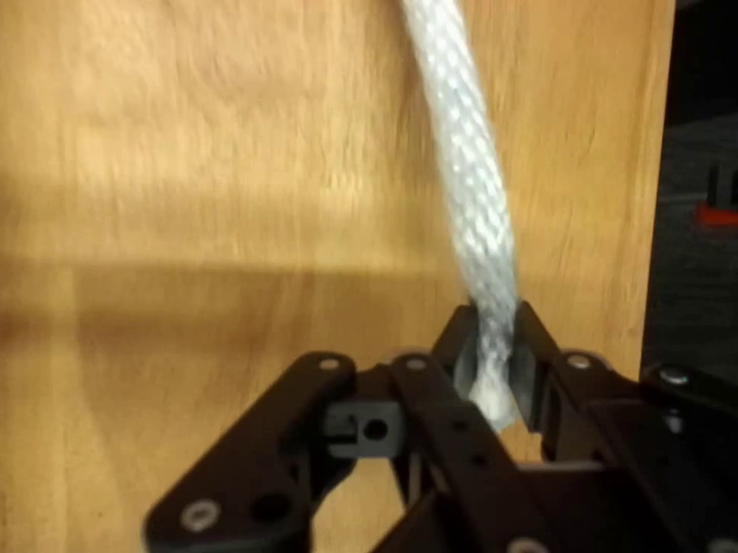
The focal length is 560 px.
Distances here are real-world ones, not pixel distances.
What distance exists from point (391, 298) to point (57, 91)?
0.129 metres

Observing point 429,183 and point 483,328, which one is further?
point 429,183

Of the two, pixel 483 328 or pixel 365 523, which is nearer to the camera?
pixel 365 523

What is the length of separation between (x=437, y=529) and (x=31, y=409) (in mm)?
157

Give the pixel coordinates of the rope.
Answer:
(470, 161)

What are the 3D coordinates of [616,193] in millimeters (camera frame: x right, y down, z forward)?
(103, -35, 232)

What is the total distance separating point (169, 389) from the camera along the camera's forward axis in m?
0.195

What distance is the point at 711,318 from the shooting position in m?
1.111

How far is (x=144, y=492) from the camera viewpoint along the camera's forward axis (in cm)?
19.5

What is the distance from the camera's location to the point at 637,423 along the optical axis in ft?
0.314

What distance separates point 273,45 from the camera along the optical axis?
19.6 cm

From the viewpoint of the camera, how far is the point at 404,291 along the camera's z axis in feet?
0.700

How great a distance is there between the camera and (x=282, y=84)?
0.648 ft

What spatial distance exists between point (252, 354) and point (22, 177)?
0.299 feet

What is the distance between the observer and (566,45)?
22.3 cm

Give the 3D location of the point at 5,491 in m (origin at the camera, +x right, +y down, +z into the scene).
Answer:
(-0.116, 0.069, 0.185)

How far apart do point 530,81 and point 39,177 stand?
0.582 ft

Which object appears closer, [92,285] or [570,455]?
[570,455]
